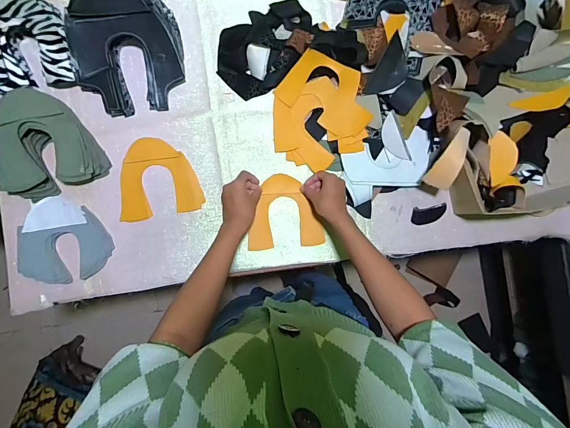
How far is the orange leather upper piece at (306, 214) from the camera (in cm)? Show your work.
Edge pixels: (248, 235), (324, 235)
Physical size ≈ 15.7 cm
Apparent size = 324 − 248 = 76 px
Focal length ≈ 330 px
Depth = focal length × physical size / apparent size = 330 × 15.7 / 76 = 68.2 cm
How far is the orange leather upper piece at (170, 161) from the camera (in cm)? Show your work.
Edge pixels: (120, 197), (204, 197)
Physical size ≈ 16.7 cm
Apparent size = 204 − 120 = 84 px
Depth = focal length × physical size / apparent size = 330 × 16.7 / 84 = 65.6 cm
